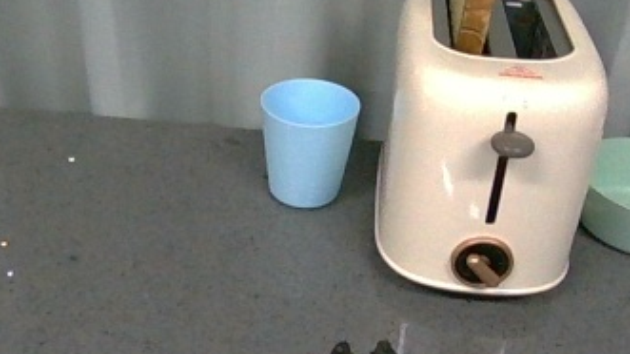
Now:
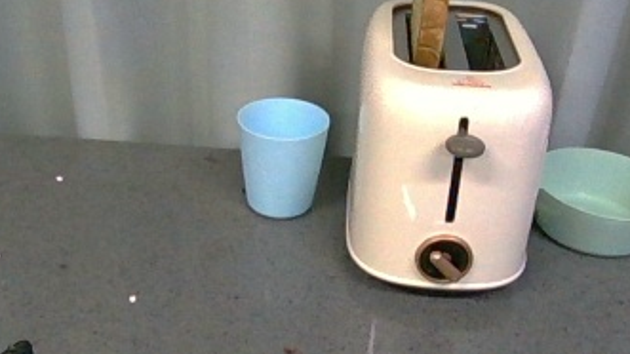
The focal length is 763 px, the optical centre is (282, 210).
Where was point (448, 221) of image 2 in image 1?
[488, 222]
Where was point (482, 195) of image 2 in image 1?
[527, 195]
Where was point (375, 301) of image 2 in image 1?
[405, 303]
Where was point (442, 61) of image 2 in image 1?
[486, 45]
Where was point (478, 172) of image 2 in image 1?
[524, 170]
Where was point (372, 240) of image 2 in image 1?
[404, 239]
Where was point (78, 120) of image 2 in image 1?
[93, 96]
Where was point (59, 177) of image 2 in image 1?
[72, 158]
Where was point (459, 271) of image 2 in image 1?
[498, 275]
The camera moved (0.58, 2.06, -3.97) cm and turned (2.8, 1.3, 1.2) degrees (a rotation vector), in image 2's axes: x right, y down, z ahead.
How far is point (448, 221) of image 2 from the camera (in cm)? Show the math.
Same point in image 1: (488, 222)
Lens distortion: small
With the camera's turn undone = (488, 222) rotated by (-2.8, -1.3, -1.2) degrees = (470, 255)
Parallax in y = 255 - 221 = 34 px
Pixels from centre = 255 - 210 = 45 px
Depth = (focal length · move down - pixels from centre · move ahead) / parallax = (763 · 2.06 - 45 · (-3.97)) / 34 = (1571.78 - (-178.65)) / 34 = 1750.43 / 34 = 51.5 cm
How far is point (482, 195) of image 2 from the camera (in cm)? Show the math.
Same point in image 1: (527, 195)
Lens distortion: small
With the camera's turn undone = (527, 195) rotated by (-2.8, -1.3, -1.2) degrees = (508, 227)
Parallax in y = 227 - 195 = 32 px
Pixels from centre = 227 - 210 = 17 px
Depth = (focal length · move down - pixels from centre · move ahead) / parallax = (763 · 2.06 - 17 · (-3.97)) / 32 = (1571.78 - (-67.49)) / 32 = 1639.27 / 32 = 51.2 cm
